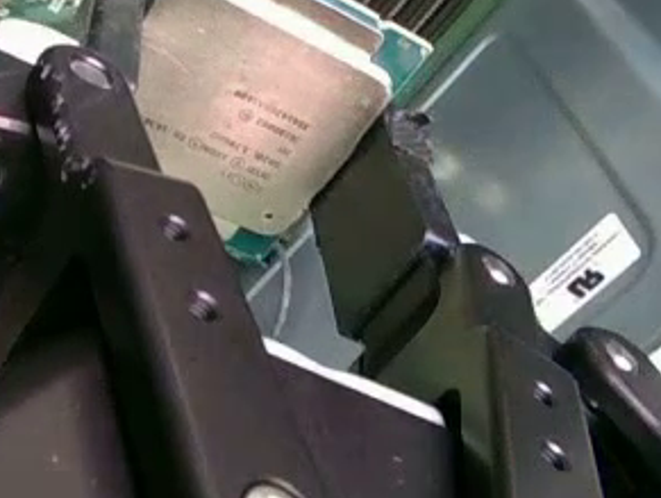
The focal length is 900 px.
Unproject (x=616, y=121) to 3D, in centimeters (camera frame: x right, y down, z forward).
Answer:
(7.2, -3.3, 24.1)

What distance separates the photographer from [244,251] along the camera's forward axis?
16.7cm

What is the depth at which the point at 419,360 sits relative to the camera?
118mm

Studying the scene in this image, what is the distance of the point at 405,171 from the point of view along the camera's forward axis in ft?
0.466

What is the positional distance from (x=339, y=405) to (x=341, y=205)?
0.064 meters

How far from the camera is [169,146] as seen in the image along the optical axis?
0.148 metres

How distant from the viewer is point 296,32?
0.138m

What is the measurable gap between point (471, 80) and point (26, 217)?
0.218 m

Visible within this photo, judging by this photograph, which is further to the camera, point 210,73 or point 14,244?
point 210,73

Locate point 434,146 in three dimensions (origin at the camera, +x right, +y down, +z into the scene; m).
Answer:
(0.034, -0.034, 0.302)

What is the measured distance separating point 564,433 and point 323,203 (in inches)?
2.70

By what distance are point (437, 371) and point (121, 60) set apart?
57 millimetres

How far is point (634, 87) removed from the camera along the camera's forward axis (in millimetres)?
241

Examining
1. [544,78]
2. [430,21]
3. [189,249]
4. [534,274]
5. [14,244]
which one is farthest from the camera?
[430,21]

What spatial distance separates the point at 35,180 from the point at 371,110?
6.4 cm

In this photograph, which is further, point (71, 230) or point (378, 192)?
point (378, 192)

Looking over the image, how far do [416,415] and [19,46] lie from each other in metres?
0.069

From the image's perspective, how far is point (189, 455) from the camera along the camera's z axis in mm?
66

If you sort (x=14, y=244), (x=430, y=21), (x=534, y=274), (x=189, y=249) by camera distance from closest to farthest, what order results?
(x=189, y=249), (x=14, y=244), (x=534, y=274), (x=430, y=21)

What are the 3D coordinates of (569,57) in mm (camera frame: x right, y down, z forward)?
(68, -55, 265)

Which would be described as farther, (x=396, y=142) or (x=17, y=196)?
(x=396, y=142)

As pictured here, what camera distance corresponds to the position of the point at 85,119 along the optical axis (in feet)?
0.323

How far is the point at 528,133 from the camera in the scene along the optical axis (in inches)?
10.51
